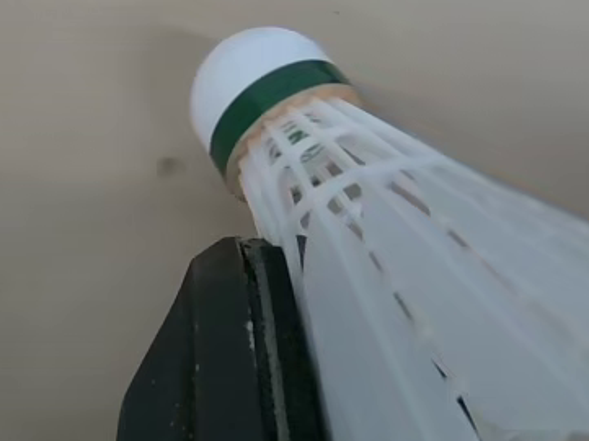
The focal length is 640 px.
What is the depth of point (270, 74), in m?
0.099
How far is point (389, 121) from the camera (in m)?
0.120
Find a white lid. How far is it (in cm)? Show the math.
Pixel: (250, 54)
Opposite edges: (191, 112), (300, 34)
Size in pixels = sqrt((300 - 191)^2 + (112 - 34)^2) = 134 px
Actual size ≈ 2.2 cm
Distance = focal length * actual size / size in pixels = 640 * 2.2 / 134 = 10.5 cm
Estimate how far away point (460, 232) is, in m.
0.072
